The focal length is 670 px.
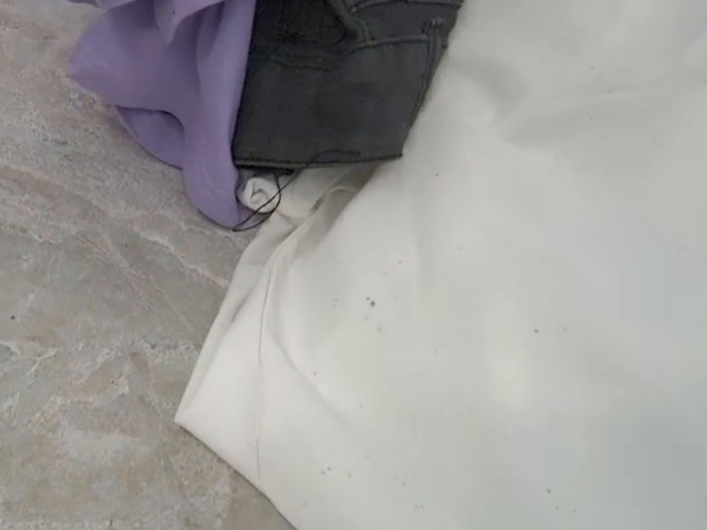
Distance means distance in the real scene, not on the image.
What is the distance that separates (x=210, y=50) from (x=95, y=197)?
10.2cm

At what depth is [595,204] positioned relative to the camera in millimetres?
385

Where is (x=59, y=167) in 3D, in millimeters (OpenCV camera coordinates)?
(-171, -57, 371)

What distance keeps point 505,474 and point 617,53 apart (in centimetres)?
19.1

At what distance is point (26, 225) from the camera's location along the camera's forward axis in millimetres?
340

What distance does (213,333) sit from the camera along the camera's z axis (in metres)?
0.347

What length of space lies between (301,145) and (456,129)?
0.078m

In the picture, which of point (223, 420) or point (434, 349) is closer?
point (223, 420)

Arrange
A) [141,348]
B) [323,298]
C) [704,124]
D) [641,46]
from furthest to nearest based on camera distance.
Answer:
1. [704,124]
2. [641,46]
3. [323,298]
4. [141,348]

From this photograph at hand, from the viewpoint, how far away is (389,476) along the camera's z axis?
0.321m

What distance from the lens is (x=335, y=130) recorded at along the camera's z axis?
35.2 cm

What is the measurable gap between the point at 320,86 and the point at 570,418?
192 mm

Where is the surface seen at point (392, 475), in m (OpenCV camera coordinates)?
(0.015, 0.091, 0.322)

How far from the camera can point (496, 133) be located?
0.378 m

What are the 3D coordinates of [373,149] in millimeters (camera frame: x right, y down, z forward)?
(5, -52, 358)

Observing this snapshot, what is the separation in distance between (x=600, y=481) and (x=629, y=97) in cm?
17.2

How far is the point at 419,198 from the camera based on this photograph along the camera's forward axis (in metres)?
0.375

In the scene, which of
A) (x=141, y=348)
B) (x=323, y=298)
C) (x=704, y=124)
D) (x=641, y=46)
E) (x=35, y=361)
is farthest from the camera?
(x=704, y=124)

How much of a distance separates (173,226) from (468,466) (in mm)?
195

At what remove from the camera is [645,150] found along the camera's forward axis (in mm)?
401

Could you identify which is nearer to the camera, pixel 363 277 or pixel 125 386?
pixel 125 386

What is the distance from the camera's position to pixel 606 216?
38.7cm

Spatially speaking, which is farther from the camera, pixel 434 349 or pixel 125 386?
pixel 434 349
